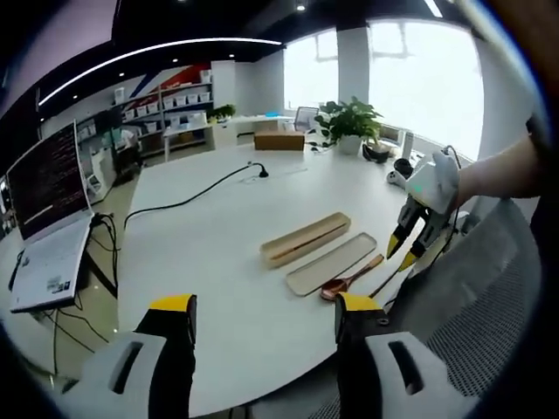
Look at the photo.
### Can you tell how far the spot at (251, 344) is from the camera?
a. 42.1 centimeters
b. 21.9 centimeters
b. 21.9 centimeters

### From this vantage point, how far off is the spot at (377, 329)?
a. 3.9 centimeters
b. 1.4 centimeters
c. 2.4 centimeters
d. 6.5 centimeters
d. 6.5 centimeters

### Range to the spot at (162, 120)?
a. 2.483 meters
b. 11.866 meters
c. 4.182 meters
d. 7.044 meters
c. 4.182 meters

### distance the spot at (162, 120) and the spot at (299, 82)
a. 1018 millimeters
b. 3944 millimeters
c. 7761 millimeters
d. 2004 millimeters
b. 3944 millimeters

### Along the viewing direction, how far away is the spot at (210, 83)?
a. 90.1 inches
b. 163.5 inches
b. 163.5 inches

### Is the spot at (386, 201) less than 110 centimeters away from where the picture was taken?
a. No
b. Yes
b. Yes

